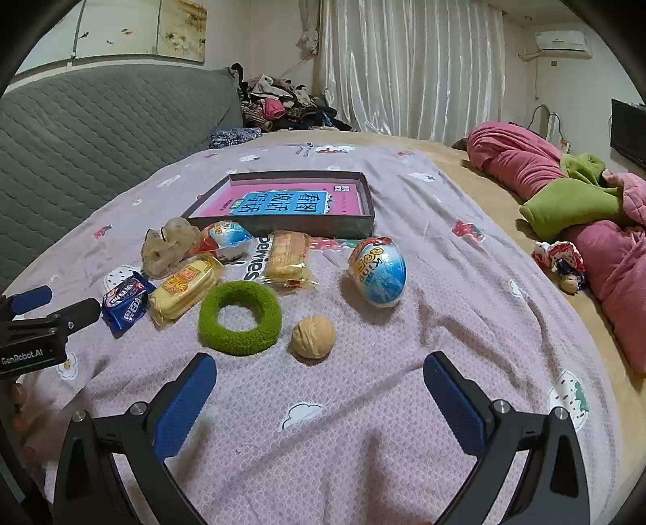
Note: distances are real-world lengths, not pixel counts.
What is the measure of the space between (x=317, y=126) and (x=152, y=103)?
1387 mm

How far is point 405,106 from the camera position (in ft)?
6.619

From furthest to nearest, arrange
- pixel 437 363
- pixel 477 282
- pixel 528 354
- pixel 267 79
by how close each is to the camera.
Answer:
pixel 267 79
pixel 477 282
pixel 528 354
pixel 437 363

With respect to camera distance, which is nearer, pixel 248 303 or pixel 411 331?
pixel 411 331

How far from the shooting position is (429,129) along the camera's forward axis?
7.096 ft

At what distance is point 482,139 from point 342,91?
6.444ft

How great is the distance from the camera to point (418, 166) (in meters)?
0.664

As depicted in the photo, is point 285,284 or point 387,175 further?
point 387,175

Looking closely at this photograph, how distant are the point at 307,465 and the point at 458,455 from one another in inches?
3.90

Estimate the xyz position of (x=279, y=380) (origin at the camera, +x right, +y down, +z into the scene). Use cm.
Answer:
(-2.8, 6.8, 16.2)

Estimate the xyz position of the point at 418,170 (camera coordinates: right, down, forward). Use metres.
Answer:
(0.283, -0.322, 0.623)

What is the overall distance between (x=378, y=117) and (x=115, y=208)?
2.503 m

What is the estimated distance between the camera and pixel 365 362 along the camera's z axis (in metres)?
0.177

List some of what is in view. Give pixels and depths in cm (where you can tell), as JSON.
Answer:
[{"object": "pink book", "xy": [283, 202], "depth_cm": 43.5}, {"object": "small toy", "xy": [561, 263]}, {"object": "green hair ring", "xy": [240, 317]}, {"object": "yellow cake packet", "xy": [184, 291], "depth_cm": 21.5}, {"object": "shallow dark box", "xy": [323, 225], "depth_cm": 33.7}, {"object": "walnut", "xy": [313, 336], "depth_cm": 17.0}]

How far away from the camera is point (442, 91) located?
1860 mm

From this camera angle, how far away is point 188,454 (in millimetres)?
114

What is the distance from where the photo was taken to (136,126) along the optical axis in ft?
2.030

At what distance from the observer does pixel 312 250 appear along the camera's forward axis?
309 millimetres
